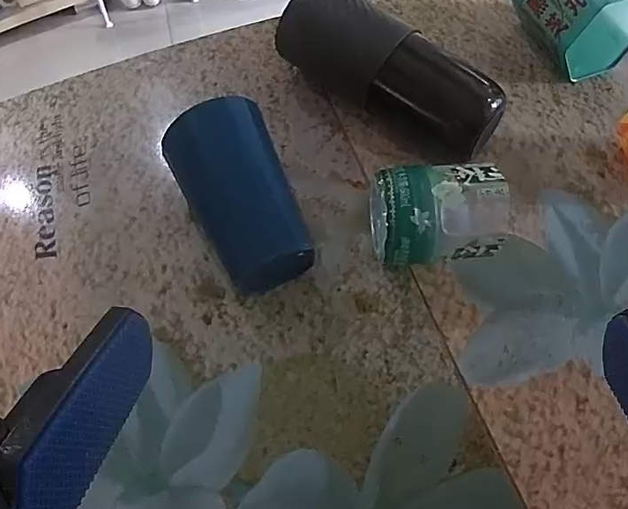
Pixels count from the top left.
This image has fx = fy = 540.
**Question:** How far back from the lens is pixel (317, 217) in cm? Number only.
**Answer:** 38.9

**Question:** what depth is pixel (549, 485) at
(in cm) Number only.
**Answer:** 29.9

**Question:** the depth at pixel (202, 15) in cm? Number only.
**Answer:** 158.9

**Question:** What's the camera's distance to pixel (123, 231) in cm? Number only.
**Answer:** 39.2

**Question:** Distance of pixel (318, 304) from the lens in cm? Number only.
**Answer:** 36.2

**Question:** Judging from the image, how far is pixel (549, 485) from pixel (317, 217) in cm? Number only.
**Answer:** 24.4

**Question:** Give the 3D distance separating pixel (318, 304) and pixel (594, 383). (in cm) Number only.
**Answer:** 19.4

